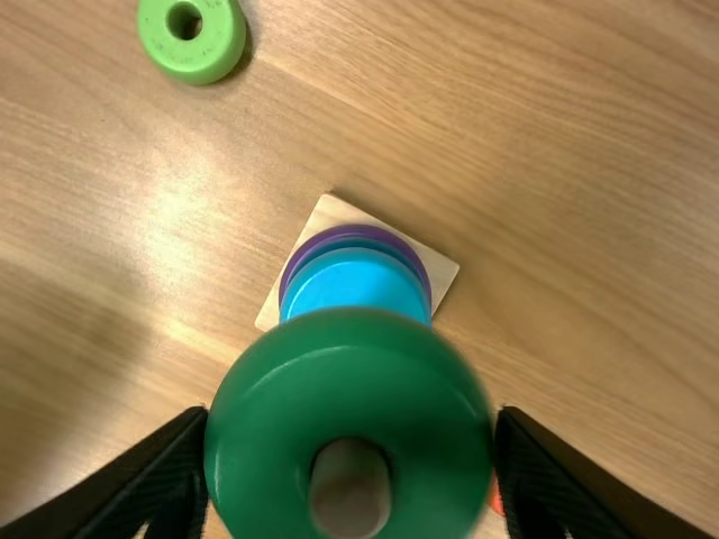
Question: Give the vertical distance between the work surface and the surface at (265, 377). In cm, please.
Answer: Approximately 17.5 cm

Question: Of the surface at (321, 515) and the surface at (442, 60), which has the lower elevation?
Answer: The surface at (442, 60)

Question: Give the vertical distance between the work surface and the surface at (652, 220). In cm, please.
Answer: Approximately 0.0 cm

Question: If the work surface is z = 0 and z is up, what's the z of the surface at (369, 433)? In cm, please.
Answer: Approximately 17.5 cm

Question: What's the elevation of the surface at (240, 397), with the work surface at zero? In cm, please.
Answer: Approximately 17.4 cm

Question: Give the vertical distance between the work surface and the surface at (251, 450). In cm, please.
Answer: Approximately 17.6 cm

